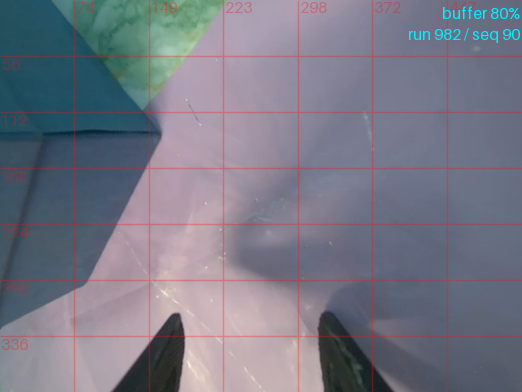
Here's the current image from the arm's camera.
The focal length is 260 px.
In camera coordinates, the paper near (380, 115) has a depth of 0.08m.
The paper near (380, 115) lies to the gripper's right.
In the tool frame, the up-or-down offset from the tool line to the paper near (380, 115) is 0.07m up.
